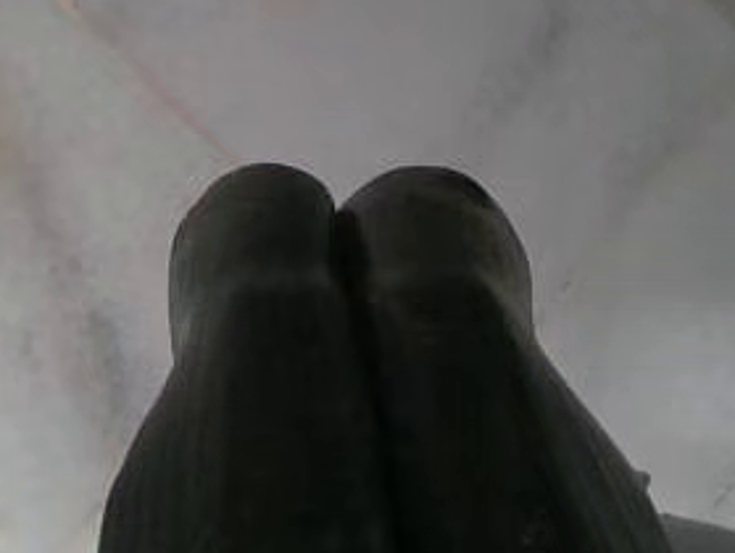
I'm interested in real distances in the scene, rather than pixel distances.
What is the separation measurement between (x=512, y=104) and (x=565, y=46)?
48 millimetres

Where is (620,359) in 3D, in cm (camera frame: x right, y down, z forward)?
(14.3, 4.7, 64.6)

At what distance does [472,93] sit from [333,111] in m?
0.084

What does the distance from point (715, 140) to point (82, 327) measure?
391mm

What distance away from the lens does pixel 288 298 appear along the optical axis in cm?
7.4

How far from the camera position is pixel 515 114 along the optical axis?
650mm

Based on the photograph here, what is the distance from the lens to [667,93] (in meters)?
0.655

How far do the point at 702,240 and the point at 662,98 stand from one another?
3.42 inches

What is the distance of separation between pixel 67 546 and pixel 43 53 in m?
0.297

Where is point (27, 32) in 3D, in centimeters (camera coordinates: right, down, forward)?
(-21.2, -15.1, 64.5)

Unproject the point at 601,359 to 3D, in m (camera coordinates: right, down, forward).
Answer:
(0.133, 0.047, 0.646)

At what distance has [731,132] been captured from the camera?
0.656 metres

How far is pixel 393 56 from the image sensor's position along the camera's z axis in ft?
2.132

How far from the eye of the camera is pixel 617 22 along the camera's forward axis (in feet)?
2.155

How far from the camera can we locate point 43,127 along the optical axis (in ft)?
2.109

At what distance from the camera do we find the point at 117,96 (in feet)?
2.114

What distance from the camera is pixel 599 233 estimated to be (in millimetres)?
649
